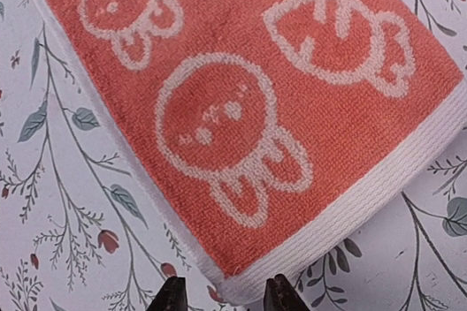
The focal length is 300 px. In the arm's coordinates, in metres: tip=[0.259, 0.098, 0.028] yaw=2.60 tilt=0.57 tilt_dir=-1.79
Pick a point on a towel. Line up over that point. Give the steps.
Towel: pixel (278, 94)
Spot straight below the gripper: (231, 277)
Error right in the picture ~ 0.018 m
Error up in the picture ~ 0.068 m
Picture right, in the arm's axes = (cos(yaw), sin(yaw)) = (cos(2.60), sin(2.60)) = (-0.857, 0.516)
Picture up, in the arm's axes = (-sin(yaw), cos(yaw)) = (-0.516, -0.857)
Move = error right * picture right + error up * picture up = 0.018 * (-0.857, 0.516) + 0.068 * (-0.516, -0.857) = (-0.051, -0.049) m
Target = tip + move = (0.259, 0.098) + (-0.051, -0.049) = (0.208, 0.049) m
Distance to move = sqrt((-0.051)**2 + (-0.049)**2) = 0.071 m
Lined up already (within 0.02 m)? 0.071 >= 0.02, so no
